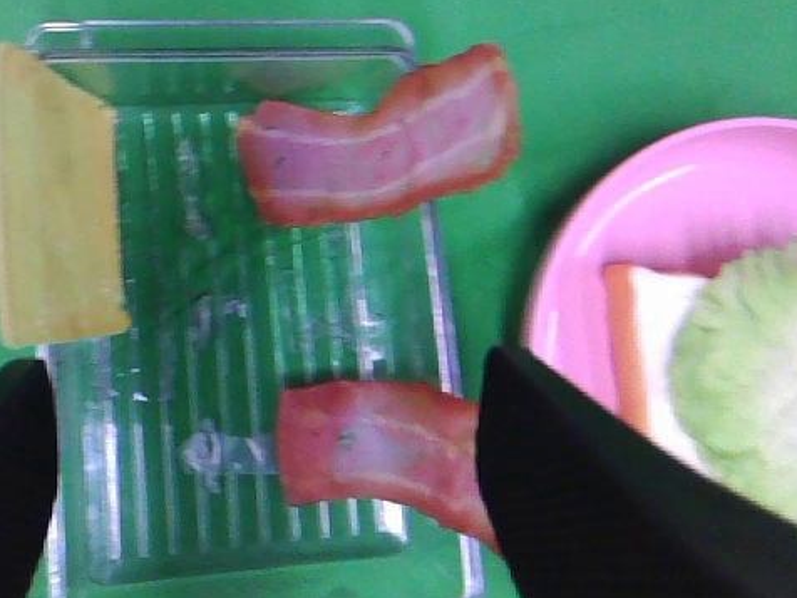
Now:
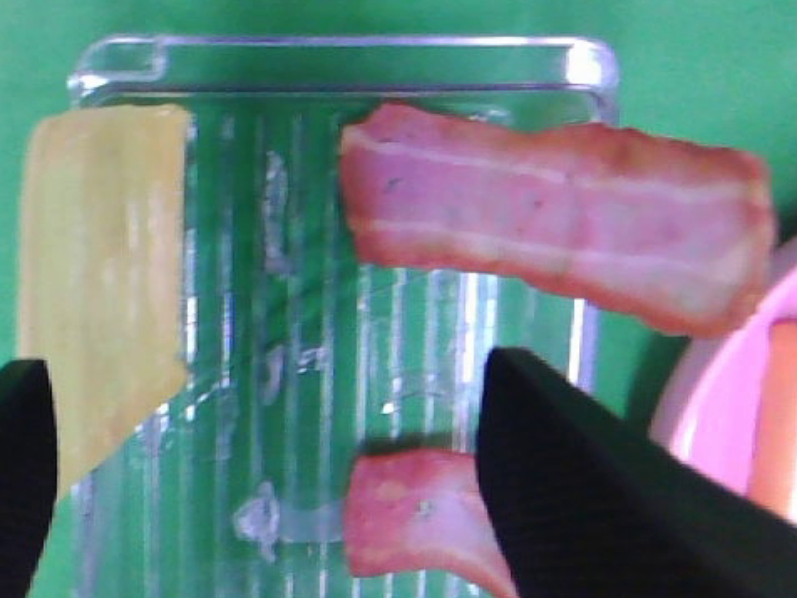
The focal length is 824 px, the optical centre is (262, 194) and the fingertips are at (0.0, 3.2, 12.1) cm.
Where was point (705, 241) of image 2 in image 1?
[480, 114]
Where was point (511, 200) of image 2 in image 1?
[369, 160]
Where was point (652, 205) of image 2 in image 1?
[447, 109]
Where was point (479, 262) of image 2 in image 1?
[354, 211]
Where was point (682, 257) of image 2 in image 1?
[472, 133]
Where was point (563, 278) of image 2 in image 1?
[409, 195]
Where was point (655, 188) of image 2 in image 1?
[446, 96]
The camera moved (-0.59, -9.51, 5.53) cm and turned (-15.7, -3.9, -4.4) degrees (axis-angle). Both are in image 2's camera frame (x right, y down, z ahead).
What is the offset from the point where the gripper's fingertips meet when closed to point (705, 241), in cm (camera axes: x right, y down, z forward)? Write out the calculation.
Same point in image 1: (480, 114)
Lens distortion: small
With the camera's turn undone = (480, 114) rotated by (15.7, 3.9, 4.4) degrees = (573, -109)
Parallax in y = -109 - 241 = -350 px
Pixels from centre = -109 - 194 = -303 px
Depth = (focal length * move down - pixels from centre * move ahead) / parallax = (824 * (-9.51) - (-303) * 5.53) / (-350) = (-7836.24 - (-1675.59)) / (-350) = -6160.65 / (-350) = 17.6 cm
Right of the camera ~ 9.3 cm
Down from the camera ~ 1.0 cm
From the fingertips = (right, down, depth) - fingertips = (9.3, 1.0, 17.6) - (0.0, 3.2, 12.1) = (9.3, -2.2, 5.5) cm
Between the fingers? no
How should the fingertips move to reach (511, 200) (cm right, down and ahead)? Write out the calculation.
Same point in image 1: (369, 160)
Lens distortion: small
With the camera's turn undone = (369, 160) rotated by (15.7, 3.9, 4.4) degrees = (445, -65)
Parallax in y = -65 - 200 = -265 px
Pixels from centre = -65 - 194 = -259 px
Depth = (focal length * move down - pixels from centre * move ahead) / parallax = (824 * (-9.51) - (-259) * 5.53) / (-265) = (-7836.24 - (-1432.27)) / (-265) = -6403.97 / (-265) = 24.2 cm
Right of the camera = (x - centre x) * depth / focal length = (511 - 262) * 24.2 / 824 = 7.3 cm
Down from the camera = (y - centre y) * depth / focal length = (200 - 194) * 24.2 / 824 = 0.2 cm
From the fingertips = (right, down, depth) - fingertips = (7.3, 0.2, 24.2) - (0.0, 3.2, 12.1) = (7.3, -3.0, 12.1) cm
Between the fingers? no
